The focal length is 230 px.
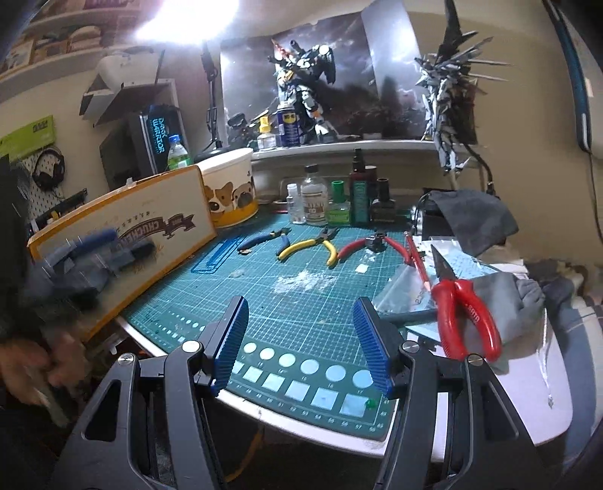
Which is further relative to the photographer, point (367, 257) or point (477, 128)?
point (477, 128)

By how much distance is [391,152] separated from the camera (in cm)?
46.5

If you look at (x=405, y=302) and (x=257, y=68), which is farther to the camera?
(x=257, y=68)

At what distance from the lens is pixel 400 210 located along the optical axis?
1.455 ft

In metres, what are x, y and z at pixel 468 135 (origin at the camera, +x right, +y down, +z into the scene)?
(0.371, -0.235, 0.372)

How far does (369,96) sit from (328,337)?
1.825 ft

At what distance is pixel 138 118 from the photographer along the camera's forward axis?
0.536 meters

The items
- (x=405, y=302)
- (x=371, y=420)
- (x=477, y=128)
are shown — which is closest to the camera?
(x=371, y=420)

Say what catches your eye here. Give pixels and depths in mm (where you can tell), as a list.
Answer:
- green cutting mat (302, 302): 249 mm
- cardboard box (124, 241): 271 mm
- robot model (305, 91): 449 mm
- dog-print tub (230, 192): 459 mm
- clear blue ruler (217, 256)
- plastic bag (407, 290): 230 mm

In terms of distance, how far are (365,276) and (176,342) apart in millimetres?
230

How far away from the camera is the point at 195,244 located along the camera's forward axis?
0.405 metres

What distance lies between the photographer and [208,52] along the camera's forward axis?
0.500 m

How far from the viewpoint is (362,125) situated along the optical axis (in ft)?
1.716

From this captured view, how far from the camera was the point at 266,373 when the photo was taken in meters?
0.170

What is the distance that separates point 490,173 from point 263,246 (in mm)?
420

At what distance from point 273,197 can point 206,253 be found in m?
0.279

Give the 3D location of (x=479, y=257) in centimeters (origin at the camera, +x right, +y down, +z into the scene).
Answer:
(24.4, 2.0, 24.7)

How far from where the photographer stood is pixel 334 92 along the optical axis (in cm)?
51.1
